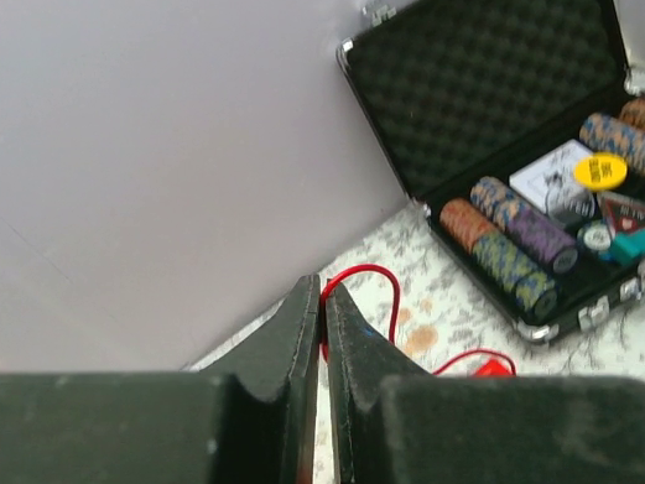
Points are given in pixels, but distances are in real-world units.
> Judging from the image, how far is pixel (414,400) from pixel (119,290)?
0.539 m.
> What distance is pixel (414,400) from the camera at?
0.036 m.
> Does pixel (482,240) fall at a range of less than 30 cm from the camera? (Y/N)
N.
